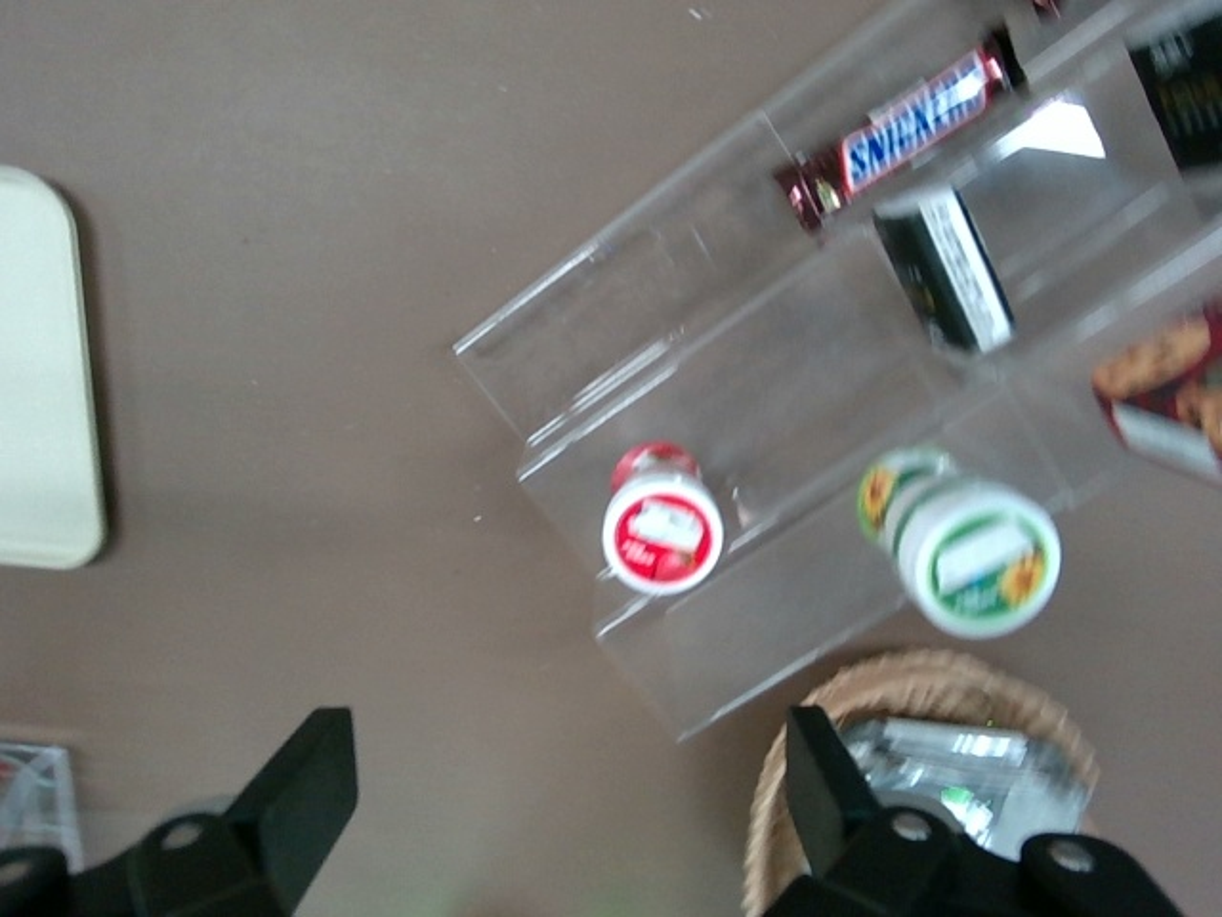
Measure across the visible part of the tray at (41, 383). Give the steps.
Physical size ≈ 26.2 cm
Edges: (55, 188), (55, 570)
Size in the image = 570 − 188 = 382 px
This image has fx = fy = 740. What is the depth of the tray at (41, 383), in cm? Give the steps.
Depth = focal length × physical size / size in the image = 740 × 26.2 / 382 = 50.8 cm
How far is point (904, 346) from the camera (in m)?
0.477
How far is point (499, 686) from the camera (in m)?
0.548
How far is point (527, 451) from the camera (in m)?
0.502
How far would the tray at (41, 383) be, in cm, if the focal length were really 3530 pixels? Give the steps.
Depth = focal length × physical size / size in the image = 3530 × 26.2 / 382 = 242.1 cm
